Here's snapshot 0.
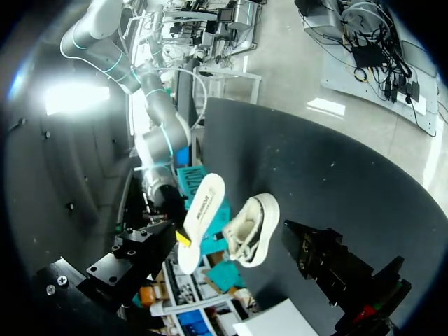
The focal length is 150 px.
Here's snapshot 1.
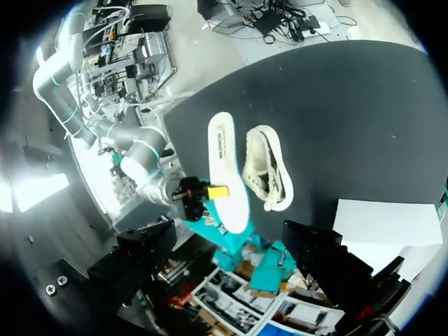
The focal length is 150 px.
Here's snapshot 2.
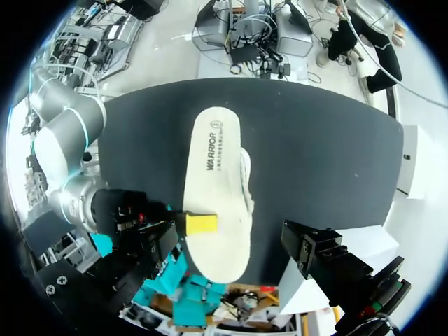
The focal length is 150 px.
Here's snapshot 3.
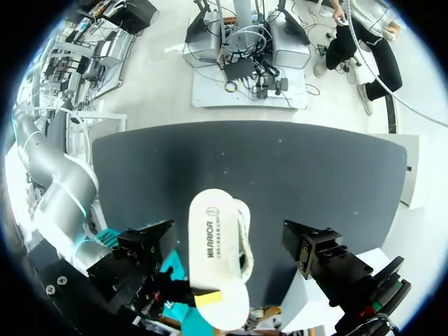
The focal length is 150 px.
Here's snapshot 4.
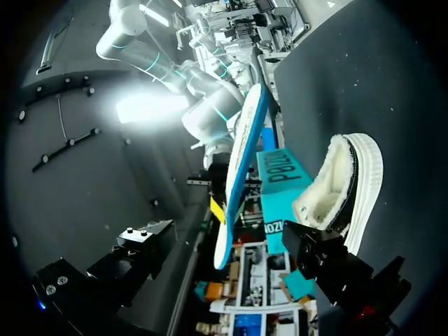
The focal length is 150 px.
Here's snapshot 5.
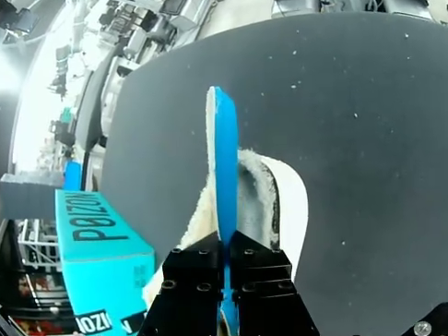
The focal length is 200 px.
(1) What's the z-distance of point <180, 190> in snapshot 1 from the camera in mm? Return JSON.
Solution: {"result_mm": 309}
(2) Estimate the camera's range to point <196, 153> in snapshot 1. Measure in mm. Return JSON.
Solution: {"result_mm": 668}
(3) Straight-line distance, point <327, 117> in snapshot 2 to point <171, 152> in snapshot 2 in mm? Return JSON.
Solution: {"result_mm": 415}
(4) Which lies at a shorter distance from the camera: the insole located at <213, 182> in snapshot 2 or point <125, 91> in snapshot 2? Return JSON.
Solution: {"result": "insole located at <213, 182> in snapshot 2"}
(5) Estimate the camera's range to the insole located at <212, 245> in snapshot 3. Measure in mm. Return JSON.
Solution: {"result_mm": 178}
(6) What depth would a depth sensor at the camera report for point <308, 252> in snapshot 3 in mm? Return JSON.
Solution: {"result_mm": 65}
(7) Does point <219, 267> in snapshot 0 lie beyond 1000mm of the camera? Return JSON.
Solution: {"result": true}
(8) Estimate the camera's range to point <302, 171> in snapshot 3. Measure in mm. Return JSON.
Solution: {"result_mm": 295}
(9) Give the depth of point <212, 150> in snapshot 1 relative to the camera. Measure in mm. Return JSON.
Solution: {"result_mm": 302}
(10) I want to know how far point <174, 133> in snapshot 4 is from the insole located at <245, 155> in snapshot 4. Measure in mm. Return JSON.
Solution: {"result_mm": 4208}
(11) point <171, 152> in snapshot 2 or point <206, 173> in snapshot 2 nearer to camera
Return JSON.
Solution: {"result": "point <206, 173> in snapshot 2"}
